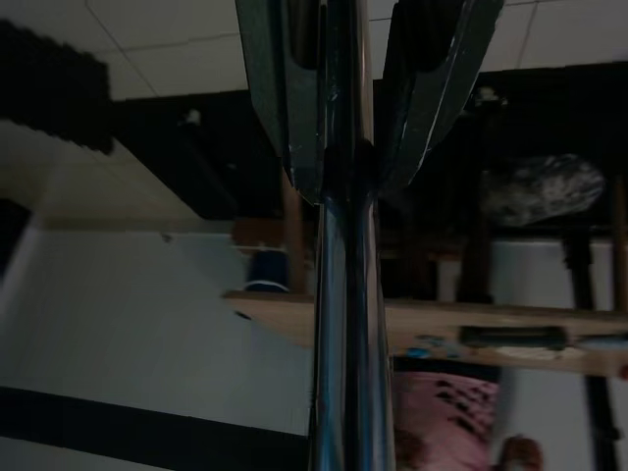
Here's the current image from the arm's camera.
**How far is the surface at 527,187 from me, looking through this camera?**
Approximately 119.5 cm.

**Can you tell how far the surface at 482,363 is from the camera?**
Approximately 111.1 cm.

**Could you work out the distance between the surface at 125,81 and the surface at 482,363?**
Approximately 131.0 cm.

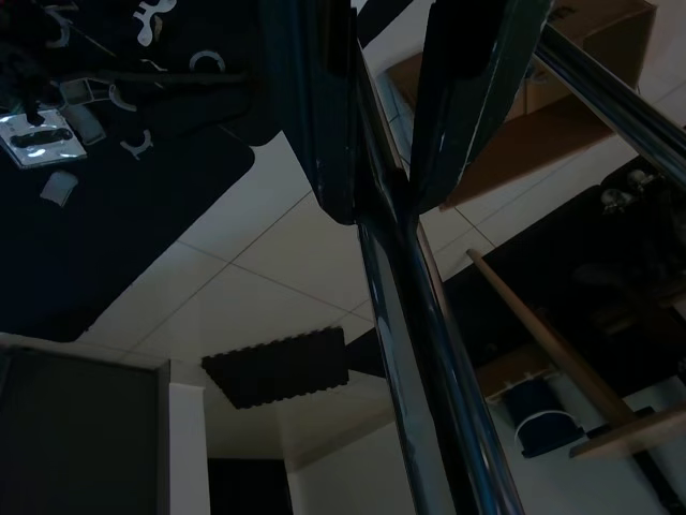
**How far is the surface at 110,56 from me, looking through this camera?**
Approximately 63.7 cm.

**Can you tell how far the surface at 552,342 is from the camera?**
Approximately 112.2 cm.

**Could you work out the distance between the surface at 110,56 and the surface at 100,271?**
Approximately 50.7 cm.

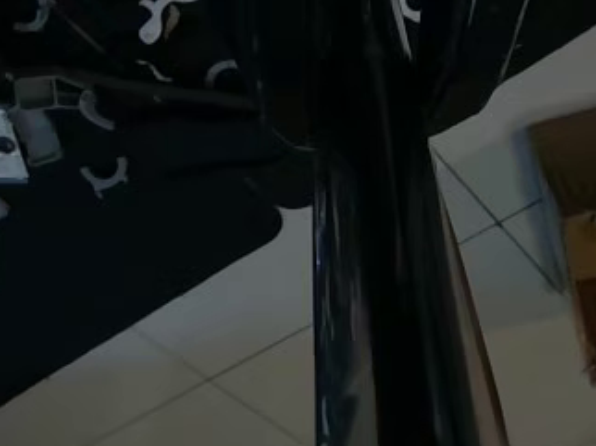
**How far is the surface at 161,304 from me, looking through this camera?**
Approximately 97.2 cm.

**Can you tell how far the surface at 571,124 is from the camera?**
Approximately 76.0 cm.

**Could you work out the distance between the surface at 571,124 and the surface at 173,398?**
Approximately 69.4 cm.

